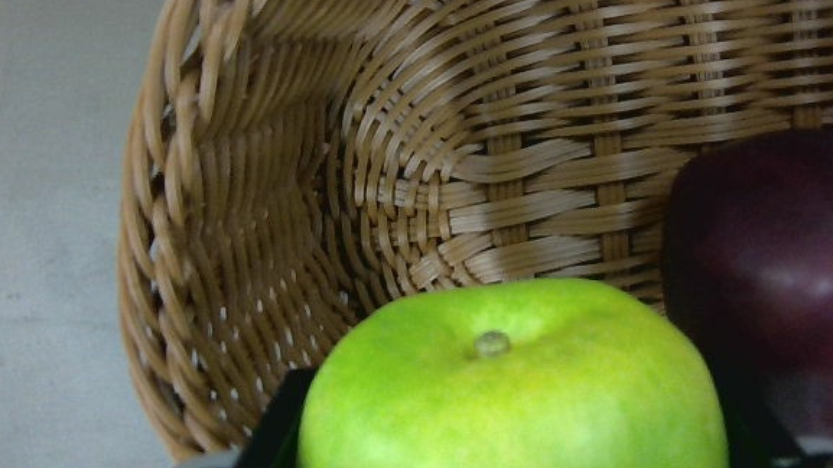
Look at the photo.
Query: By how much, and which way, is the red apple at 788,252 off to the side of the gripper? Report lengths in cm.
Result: Right by 6.4 centimetres
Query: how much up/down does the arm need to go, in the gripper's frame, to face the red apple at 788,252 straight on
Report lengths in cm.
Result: Up by 3.4 centimetres
